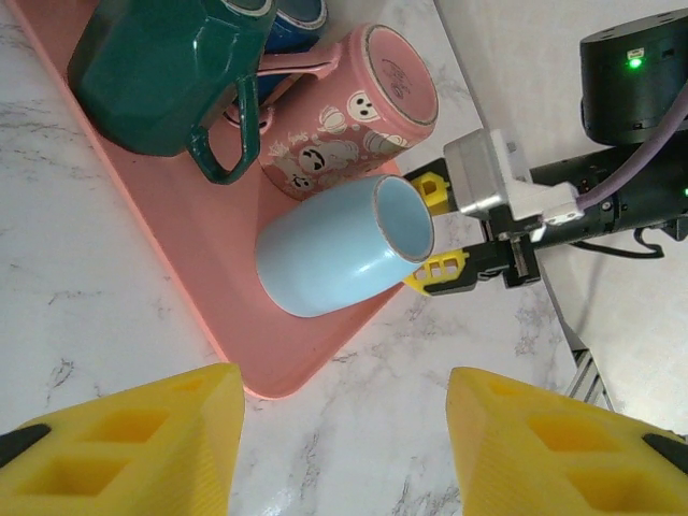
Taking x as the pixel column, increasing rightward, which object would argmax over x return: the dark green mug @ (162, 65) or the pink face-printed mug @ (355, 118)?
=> The pink face-printed mug
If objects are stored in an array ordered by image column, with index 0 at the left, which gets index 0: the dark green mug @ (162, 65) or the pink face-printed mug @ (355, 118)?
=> The dark green mug
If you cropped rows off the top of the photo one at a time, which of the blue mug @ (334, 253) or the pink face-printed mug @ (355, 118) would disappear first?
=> The pink face-printed mug
